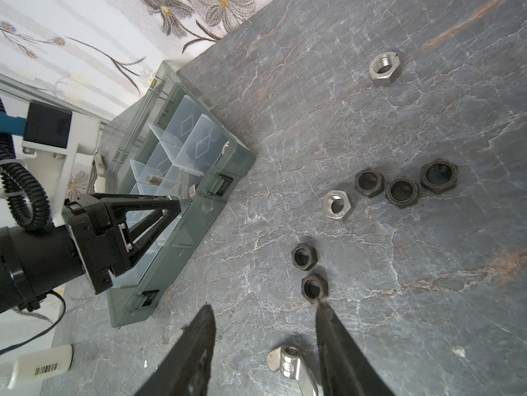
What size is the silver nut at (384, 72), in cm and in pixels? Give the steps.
True span ~ 2.8 cm
Edges: (384, 52), (384, 85)
Span in pixels = 85 - 52 = 33 px
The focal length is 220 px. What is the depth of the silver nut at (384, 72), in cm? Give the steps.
Depth = focal length * true span / span in pixels = 220 * 2.8 / 33 = 18.7 cm
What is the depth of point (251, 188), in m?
0.28
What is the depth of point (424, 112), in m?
0.18
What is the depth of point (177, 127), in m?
0.33
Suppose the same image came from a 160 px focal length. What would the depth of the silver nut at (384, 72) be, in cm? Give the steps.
Depth = focal length * true span / span in pixels = 160 * 2.8 / 33 = 13.6 cm
